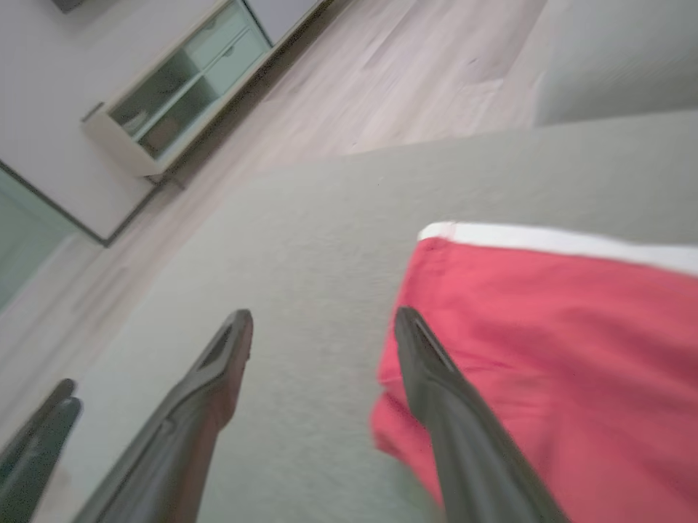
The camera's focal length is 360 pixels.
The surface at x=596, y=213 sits 0.7 ft from the camera.
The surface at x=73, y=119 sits 5.6 ft from the camera.
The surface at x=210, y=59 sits 6.2 ft from the camera.
